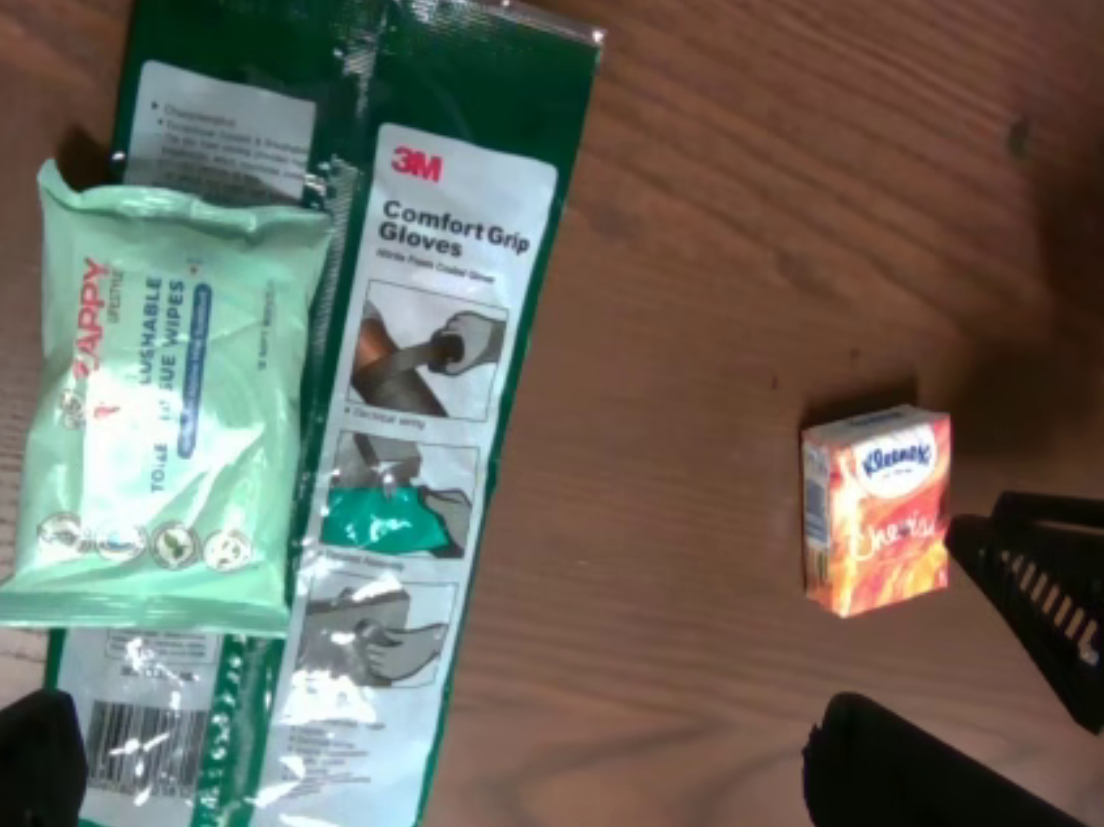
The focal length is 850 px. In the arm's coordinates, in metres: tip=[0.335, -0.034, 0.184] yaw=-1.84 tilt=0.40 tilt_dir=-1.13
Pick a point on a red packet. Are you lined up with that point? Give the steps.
Red packet: at (878, 455)
Going straight down, the gripper lands at: (270, 452)
Error right in the image ≈ 0.231 m
Error up in the image ≈ -0.015 m
Image right, in the arm's axes = (cos(yaw), sin(yaw)) = (cos(-1.84), sin(-1.84)) = (-0.266, -0.964)
Image up, in the arm's axes = (-sin(yaw), cos(yaw)) = (0.964, -0.266)
Move = error right * image right + error up * image up = 0.231 * (-0.266, -0.964) + (-0.015) * (0.964, -0.266) = (-0.076, -0.219) m
Goal = tip + move = (0.335, -0.034) + (-0.076, -0.219) = (0.259, -0.253) m
Distance to move = sqrt((-0.076)^2 + (-0.219)^2) = 0.232 m
Lined up (within 0.02 m)? 0.232 >= 0.02, so no
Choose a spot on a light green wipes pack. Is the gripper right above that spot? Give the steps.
Light green wipes pack: at (181, 275)
Going straight down, the gripper lands at: (270, 452)
Error right in the image ≈ -0.023 m
Error up in the image ≈ 0.050 m
Image right, in the arm's axes = (cos(yaw), sin(yaw)) = (cos(-1.84), sin(-1.84)) = (-0.266, -0.964)
Image up, in the arm's axes = (-sin(yaw), cos(yaw)) = (0.964, -0.266)
Move = error right * image right + error up * image up = -0.023 * (-0.266, -0.964) + 0.050 * (0.964, -0.266) = (0.054, 0.009) m
Goal = tip + move = (0.335, -0.034) + (0.054, 0.009) = (0.389, -0.025) m
Distance to move = sqrt(0.054^2 + 0.009^2) = 0.055 m
Lined up (within 0.02 m)? 0.055 >= 0.02, so no
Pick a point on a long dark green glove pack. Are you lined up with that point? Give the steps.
Long dark green glove pack: at (366, 97)
Going straight down, the gripper lands at: (270, 452)
Error right in the image ≈ 0.032 m
Error up in the image ≈ 0.102 m
Image right, in the arm's axes = (cos(yaw), sin(yaw)) = (cos(-1.84), sin(-1.84)) = (-0.266, -0.964)
Image up, in the arm's axes = (-sin(yaw), cos(yaw)) = (0.964, -0.266)
Move = error right * image right + error up * image up = 0.032 * (-0.266, -0.964) + 0.102 * (0.964, -0.266) = (0.090, -0.058) m
Goal = tip + move = (0.335, -0.034) + (0.090, -0.058) = (0.425, -0.092) m
Distance to move = sqrt(0.090^2 + (-0.058)^2) = 0.107 m
Lined up (within 0.02 m)? 0.107 >= 0.02, so no
